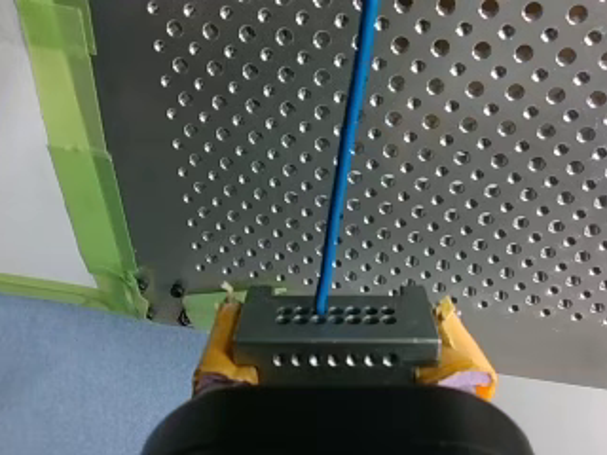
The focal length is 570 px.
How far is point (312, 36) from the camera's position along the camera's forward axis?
298mm

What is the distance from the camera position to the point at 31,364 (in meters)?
0.55

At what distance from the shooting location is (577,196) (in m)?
0.32

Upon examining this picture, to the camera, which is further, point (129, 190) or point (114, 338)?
point (114, 338)

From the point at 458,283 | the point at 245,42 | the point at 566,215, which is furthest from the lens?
the point at 458,283

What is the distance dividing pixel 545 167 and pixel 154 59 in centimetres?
22.5

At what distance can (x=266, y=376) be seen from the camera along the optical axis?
114 mm

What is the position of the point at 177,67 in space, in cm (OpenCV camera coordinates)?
(-7.1, -9.0, 32.7)

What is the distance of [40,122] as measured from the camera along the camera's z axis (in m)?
0.37

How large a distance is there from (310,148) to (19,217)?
0.23m

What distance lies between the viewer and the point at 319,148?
33.7 centimetres

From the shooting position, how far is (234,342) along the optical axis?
11.2cm

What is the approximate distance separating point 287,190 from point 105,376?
0.30 m

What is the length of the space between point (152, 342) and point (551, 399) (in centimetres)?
33.3

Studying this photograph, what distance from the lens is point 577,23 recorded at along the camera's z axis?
267mm

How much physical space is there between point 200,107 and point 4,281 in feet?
0.87

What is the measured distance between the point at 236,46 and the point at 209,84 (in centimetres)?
2.9

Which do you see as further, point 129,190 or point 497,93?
point 129,190

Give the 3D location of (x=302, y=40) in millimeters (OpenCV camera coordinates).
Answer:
(0, -97, 300)

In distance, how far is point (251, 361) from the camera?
11.3 cm

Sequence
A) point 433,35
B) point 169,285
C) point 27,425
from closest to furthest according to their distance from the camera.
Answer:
1. point 433,35
2. point 169,285
3. point 27,425

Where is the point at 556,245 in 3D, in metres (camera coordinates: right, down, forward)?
(0.154, 0.011, 0.341)

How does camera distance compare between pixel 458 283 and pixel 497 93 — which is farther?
pixel 458 283
